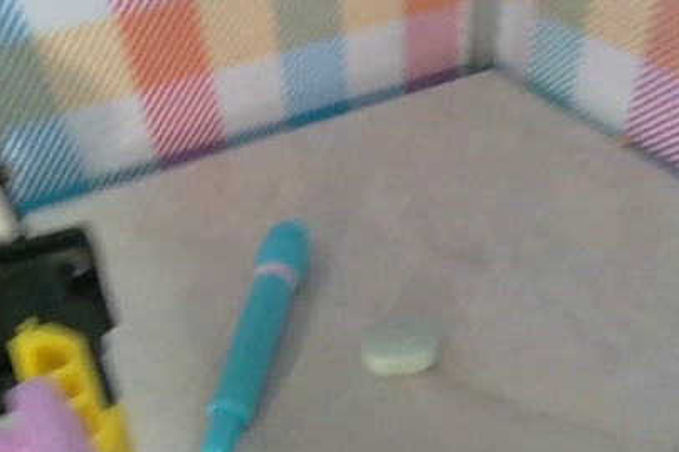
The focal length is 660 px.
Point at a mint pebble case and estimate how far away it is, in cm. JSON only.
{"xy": [399, 350], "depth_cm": 48.8}
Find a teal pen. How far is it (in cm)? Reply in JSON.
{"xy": [254, 341], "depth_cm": 50.2}
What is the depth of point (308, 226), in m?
0.654
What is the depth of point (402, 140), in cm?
76.1
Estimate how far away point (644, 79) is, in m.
0.693
